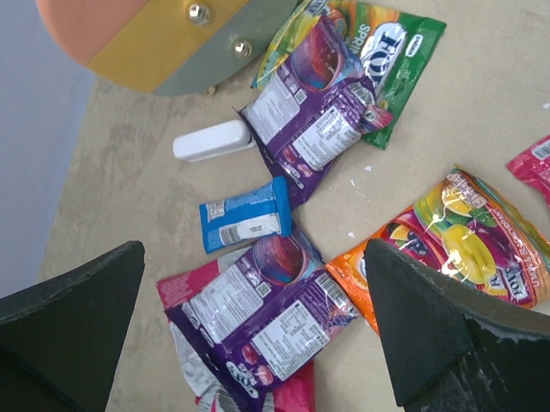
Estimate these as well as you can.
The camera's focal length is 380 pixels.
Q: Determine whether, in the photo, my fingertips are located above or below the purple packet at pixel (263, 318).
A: Above.
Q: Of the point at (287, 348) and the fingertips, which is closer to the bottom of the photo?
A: The point at (287, 348).
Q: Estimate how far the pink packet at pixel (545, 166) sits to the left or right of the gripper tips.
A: 24.2 cm to the right.
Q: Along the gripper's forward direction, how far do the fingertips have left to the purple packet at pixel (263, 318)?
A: 7.0 cm.
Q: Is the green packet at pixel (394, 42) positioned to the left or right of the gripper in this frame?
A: Right.
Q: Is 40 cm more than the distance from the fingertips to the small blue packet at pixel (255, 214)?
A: Yes.
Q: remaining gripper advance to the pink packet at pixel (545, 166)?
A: 14.2 cm.
